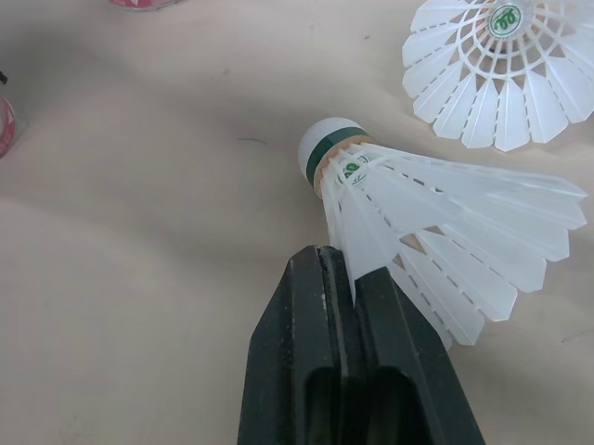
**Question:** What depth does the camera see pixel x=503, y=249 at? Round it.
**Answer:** Roughly 10 cm from the viewpoint.

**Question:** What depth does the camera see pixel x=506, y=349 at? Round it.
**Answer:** Roughly 9 cm from the viewpoint.

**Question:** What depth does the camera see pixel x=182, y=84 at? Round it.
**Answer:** Roughly 17 cm from the viewpoint.

